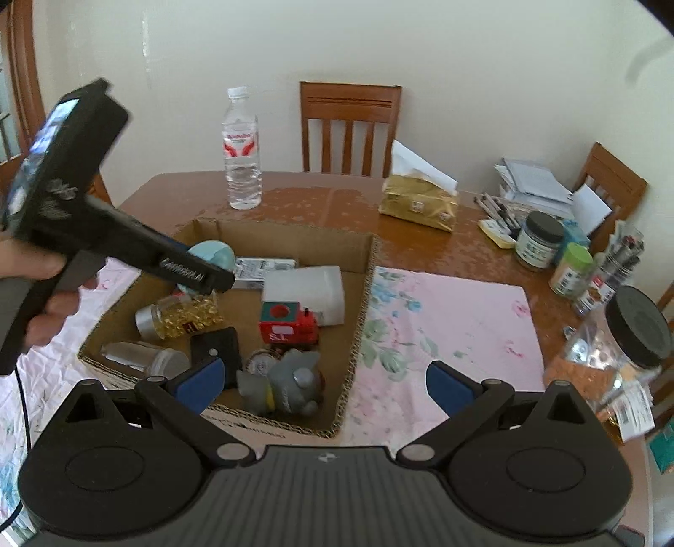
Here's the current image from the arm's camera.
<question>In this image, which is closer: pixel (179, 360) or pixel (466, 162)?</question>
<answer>pixel (179, 360)</answer>
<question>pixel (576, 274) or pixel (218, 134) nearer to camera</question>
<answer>pixel (576, 274)</answer>
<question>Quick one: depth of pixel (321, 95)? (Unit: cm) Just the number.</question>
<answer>102.6</answer>
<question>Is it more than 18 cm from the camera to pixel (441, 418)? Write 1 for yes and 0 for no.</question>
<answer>1</answer>
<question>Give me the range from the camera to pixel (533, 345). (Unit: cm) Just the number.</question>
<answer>32.8</answer>
